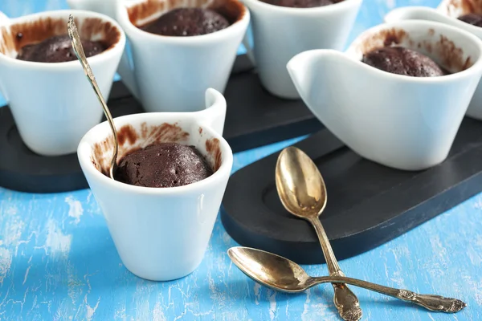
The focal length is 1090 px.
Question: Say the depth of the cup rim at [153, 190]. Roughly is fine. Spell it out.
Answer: Fifty-one centimetres

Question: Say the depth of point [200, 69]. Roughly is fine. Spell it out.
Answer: Sixty-five centimetres

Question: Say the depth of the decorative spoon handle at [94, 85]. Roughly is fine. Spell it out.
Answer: Fifty-five centimetres

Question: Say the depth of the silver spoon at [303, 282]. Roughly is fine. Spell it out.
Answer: Fifty-four centimetres

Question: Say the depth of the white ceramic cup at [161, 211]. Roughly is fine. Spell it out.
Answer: Fifty-two centimetres

